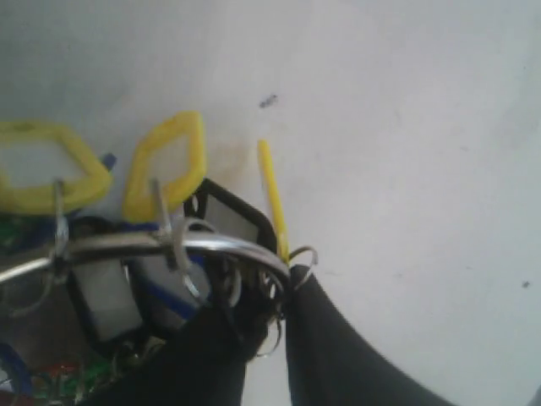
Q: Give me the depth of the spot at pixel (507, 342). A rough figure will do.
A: 25 centimetres
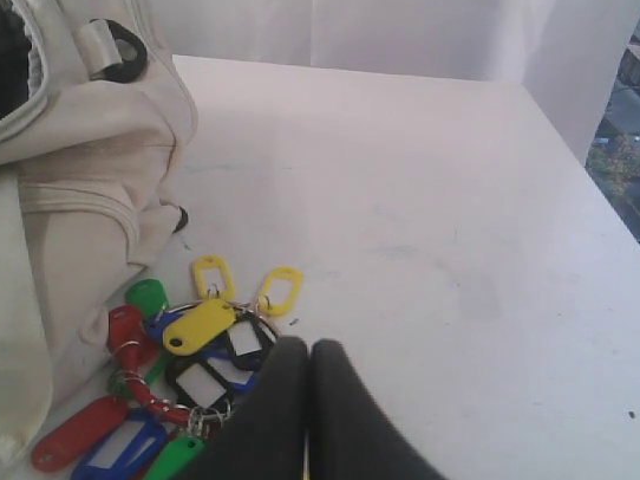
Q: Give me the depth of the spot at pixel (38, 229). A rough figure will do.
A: 25 centimetres
